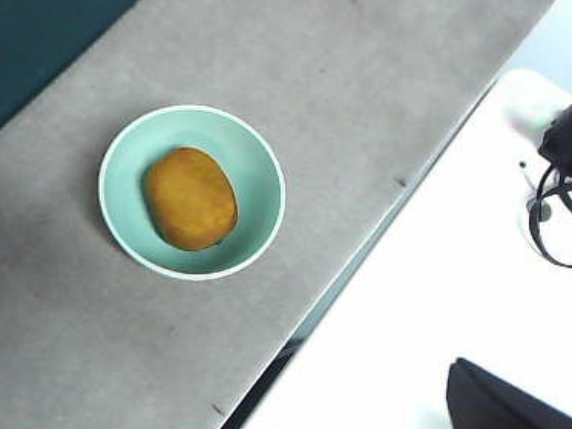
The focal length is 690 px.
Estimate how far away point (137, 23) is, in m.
0.543
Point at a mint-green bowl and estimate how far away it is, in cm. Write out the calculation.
Position in the image: (209, 129)
Edge pixels: (100, 193), (284, 193)
Size in the image = 284 - 100 = 184 px
True size ≈ 11.9 cm
Distance from the camera = focal length * true size / size in the image = 690 * 11.9 / 184 = 44.6 cm
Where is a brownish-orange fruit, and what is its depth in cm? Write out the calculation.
Position in the image: (186, 186)
Edge pixels: (172, 150), (208, 246)
Size in the image = sqrt((208 - 172)^2 + (246 - 150)^2) = 103 px
True size ≈ 6.9 cm
Distance from the camera = focal length * true size / size in the image = 690 * 6.9 / 103 = 46.2 cm
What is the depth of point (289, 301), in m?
0.482
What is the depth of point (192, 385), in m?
0.454
